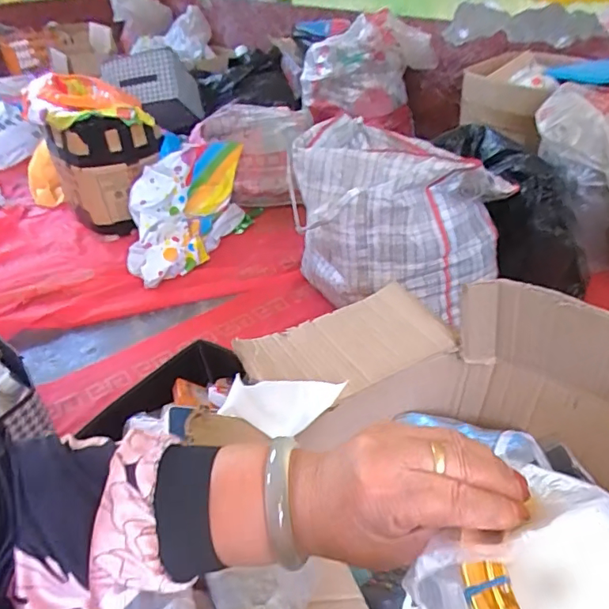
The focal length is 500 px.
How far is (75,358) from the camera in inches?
50.61

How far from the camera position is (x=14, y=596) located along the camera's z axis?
0.28 metres

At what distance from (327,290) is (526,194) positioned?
48.9 centimetres

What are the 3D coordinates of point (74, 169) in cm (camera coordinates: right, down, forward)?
(-80.7, -47.4, 175.9)

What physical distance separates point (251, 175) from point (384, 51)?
67.8cm

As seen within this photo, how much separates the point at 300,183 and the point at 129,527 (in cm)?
92.2

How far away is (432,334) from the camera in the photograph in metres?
0.70

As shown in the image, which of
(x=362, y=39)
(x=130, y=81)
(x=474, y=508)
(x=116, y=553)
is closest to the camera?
(x=474, y=508)

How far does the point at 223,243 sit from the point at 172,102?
91.6 cm

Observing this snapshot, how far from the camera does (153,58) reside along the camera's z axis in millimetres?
2214

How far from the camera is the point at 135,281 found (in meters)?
1.54

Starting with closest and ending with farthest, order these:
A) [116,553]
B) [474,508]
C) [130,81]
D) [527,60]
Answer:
[474,508] < [116,553] < [527,60] < [130,81]

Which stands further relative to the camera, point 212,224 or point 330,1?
point 330,1

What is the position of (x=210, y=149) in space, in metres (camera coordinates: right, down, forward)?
(-0.338, -0.558, 1.808)

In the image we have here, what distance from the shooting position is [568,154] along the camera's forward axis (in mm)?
1319

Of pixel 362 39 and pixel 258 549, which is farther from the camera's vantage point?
pixel 362 39

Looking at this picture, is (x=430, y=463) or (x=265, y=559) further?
(x=265, y=559)

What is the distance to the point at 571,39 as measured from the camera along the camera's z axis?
1659 mm

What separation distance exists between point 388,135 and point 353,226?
414mm

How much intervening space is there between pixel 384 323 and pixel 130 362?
0.76 metres

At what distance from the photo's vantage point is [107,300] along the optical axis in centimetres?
150.1

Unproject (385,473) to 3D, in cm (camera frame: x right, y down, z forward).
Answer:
(3.9, 8.2, 24.3)

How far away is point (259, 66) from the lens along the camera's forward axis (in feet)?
7.55
